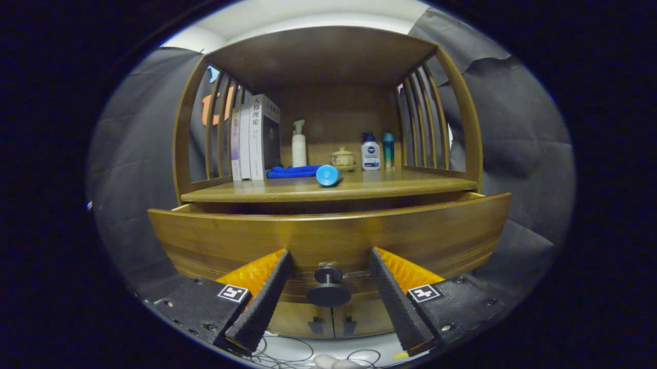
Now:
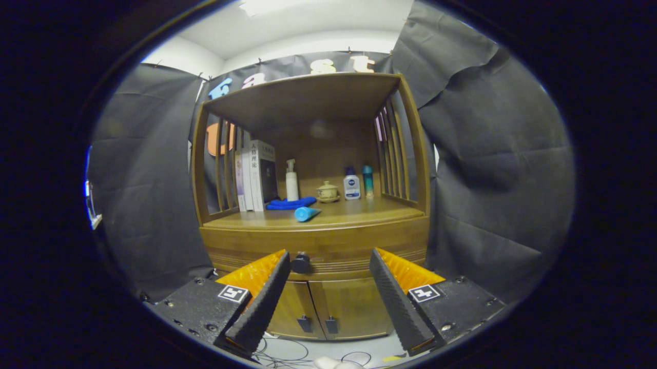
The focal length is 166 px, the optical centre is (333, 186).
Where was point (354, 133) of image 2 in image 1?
[374, 98]
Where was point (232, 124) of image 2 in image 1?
[232, 80]
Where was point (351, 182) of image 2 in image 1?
[370, 150]
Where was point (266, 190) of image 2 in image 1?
[267, 155]
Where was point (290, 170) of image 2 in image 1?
[298, 132]
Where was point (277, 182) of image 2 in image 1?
[280, 148]
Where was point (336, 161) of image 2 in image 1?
[352, 127]
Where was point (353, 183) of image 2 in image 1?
[373, 151]
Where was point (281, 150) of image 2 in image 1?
[287, 112]
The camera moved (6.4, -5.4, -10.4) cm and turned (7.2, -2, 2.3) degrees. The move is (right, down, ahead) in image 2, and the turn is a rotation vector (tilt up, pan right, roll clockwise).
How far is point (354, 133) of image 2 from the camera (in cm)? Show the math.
In image 1: (374, 98)
Lens distortion: too large to triangulate
Depth by eye ≈ 62.7 cm
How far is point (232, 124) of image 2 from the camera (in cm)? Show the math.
In image 1: (232, 80)
Lens distortion: too large to triangulate
Depth by eye ≈ 48.9 cm
